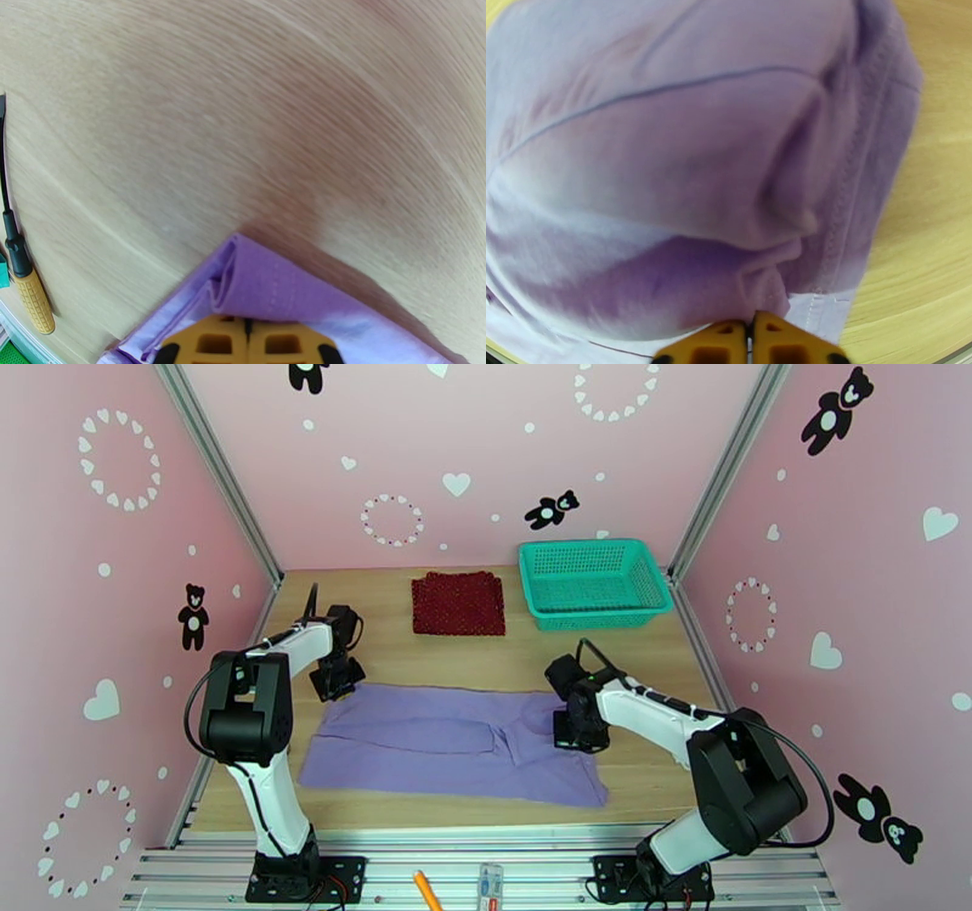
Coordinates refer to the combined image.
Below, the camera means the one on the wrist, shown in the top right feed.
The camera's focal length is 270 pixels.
(1) To get the tool pointing straight at the shirt seen at (673, 147), which way do I go and by how much?
A) left 2.3cm; down 6.0cm B) right 2.3cm; down 6.0cm C) right 2.3cm; up 6.0cm D) left 2.3cm; up 6.0cm
Solution: D
(2) If we only count the gripper's forward direction, how far is the shirt seen at (673, 147) from the fingertips?
Solution: 1.7cm
